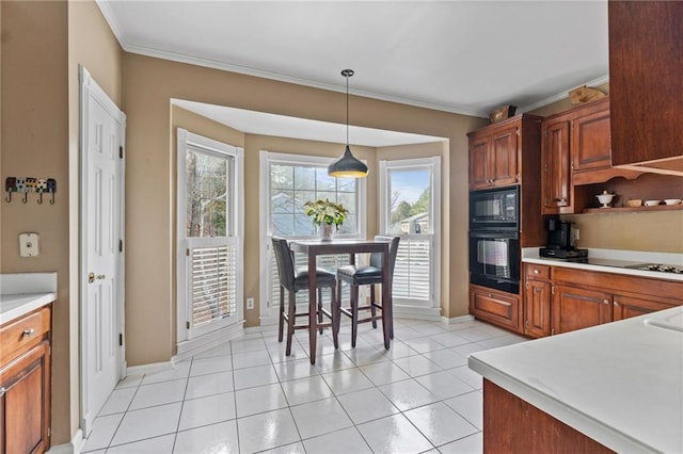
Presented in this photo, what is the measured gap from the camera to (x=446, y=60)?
2.80 metres

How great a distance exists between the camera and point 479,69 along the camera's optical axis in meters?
2.98

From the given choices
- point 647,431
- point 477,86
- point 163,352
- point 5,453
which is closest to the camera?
point 647,431

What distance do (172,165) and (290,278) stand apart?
1437mm

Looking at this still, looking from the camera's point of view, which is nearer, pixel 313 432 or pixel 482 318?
pixel 313 432

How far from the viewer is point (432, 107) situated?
12.6 ft

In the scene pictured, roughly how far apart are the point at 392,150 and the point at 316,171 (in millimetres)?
1055

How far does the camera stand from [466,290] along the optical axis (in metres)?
4.10

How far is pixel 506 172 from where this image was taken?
3564 millimetres

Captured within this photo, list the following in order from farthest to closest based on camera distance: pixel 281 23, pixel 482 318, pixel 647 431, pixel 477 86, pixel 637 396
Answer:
pixel 482 318
pixel 477 86
pixel 281 23
pixel 637 396
pixel 647 431

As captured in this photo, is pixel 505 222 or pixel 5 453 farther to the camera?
pixel 505 222

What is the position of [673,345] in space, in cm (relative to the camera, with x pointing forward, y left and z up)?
(93, -94, -34)

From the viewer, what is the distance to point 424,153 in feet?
13.7

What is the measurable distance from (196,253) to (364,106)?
7.47 feet

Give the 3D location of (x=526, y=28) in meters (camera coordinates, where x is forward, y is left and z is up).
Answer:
(2.33, -1.32, 1.42)

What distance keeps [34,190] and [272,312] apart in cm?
257

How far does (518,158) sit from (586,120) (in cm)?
64

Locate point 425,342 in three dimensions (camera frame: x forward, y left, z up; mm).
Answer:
(3381, -866, -1197)

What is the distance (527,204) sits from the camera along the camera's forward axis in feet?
11.3

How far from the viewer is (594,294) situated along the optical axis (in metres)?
2.81

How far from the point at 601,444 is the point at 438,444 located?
1.49m

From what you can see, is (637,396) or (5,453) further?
(5,453)

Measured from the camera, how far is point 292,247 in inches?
128
